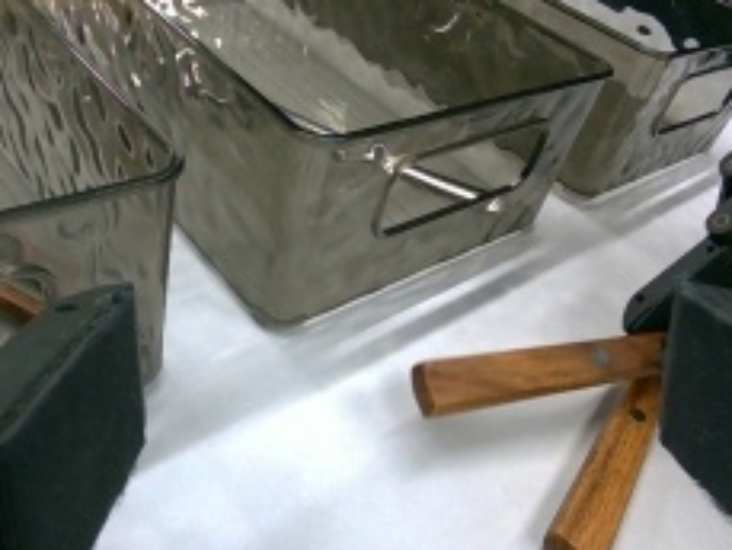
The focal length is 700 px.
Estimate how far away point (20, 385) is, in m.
0.072
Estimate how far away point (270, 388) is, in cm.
21.5
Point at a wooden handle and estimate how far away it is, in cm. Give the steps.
Position in the image: (580, 535)
Endpoints: (586, 460), (634, 484)
Span in pixels = √((634 - 586)² + (484 - 460)²) = 54 px
Physical span ≈ 1.5 cm
Depth = focal length × physical span / span in pixels = 700 × 1.5 / 54 = 19.4 cm
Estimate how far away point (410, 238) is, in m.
0.244
